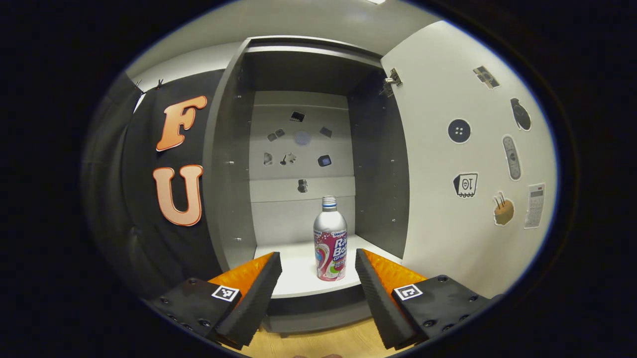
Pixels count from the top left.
[request] Depth of the cabinet at (228, 164) from the viewer, in m?
[reply] 0.256m
[request] How far is the shelf at (293, 278) from where the picture was taken, in m?
[reply] 0.262m
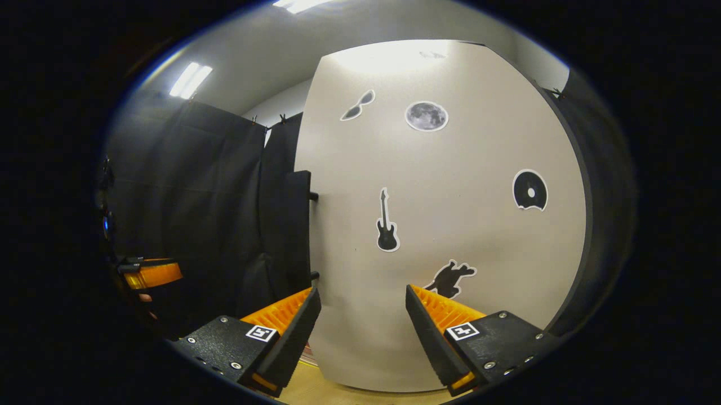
[request] Depth of pixel (410, 295) from the viewer, in m?
[reply] 0.121m
[request] How far is pixel (249, 286) from where the picture was taken, in m?
[reply] 0.518m
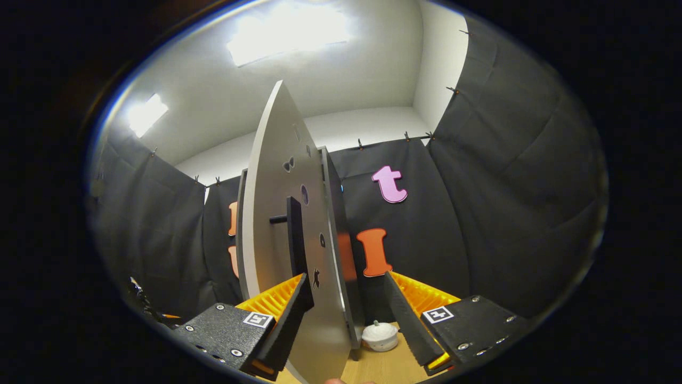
[request] Depth of pixel (245, 313) from the viewer, in m?
[reply] 0.053m
